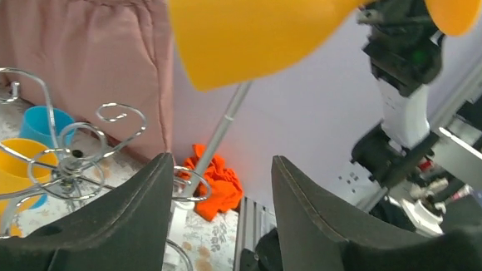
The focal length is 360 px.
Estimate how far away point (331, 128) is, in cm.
92.6
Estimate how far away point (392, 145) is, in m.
0.633
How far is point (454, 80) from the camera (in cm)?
86.5
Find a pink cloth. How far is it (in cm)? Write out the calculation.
Position in the image: (83, 36)
Opposite edges: (1, 1), (172, 78)
Apparent span = sqrt((172 - 1)**2 + (78 - 1)**2) = 188 px
True span ~ 38.5 cm
Depth = focal length * true span / apparent span = 360 * 38.5 / 188 = 73.7 cm
